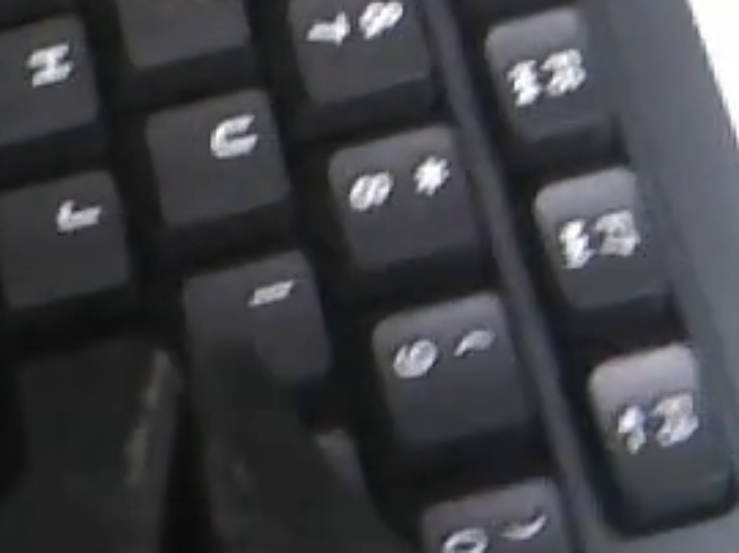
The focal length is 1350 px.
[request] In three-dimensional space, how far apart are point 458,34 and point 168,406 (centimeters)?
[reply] approximately 7.1 centimeters
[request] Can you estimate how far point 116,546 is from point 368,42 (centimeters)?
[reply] approximately 8.4 centimeters
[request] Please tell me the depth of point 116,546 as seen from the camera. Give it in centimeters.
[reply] approximately 8.2 centimeters
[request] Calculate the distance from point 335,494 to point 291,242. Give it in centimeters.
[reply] approximately 6.1 centimeters
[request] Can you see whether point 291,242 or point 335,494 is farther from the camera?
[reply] point 291,242
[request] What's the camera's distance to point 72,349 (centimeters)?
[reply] approximately 14.5 centimeters
